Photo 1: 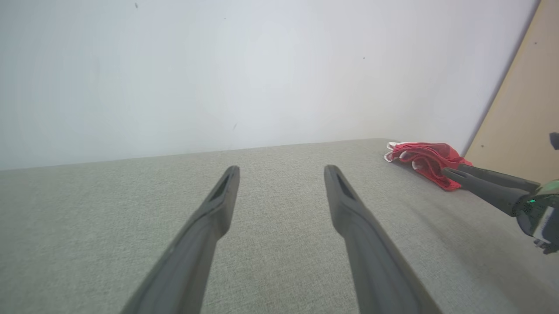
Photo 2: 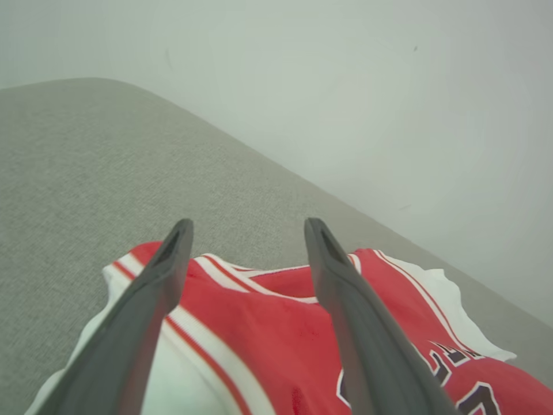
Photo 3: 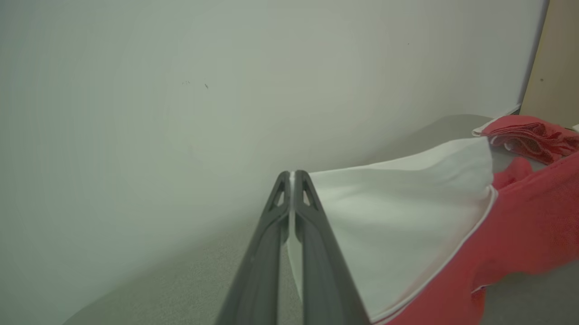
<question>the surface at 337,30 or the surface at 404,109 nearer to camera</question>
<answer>surface at 337,30</answer>
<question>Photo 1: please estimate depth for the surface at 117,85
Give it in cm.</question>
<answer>41.5</answer>
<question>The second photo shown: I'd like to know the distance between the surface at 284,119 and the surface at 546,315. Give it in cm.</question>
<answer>76.4</answer>
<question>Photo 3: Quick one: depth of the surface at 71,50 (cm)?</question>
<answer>32.4</answer>
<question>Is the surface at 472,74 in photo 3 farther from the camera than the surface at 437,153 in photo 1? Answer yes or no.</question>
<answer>yes</answer>
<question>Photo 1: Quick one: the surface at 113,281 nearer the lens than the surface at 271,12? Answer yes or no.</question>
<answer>yes</answer>
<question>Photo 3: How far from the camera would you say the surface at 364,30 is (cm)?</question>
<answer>53.2</answer>
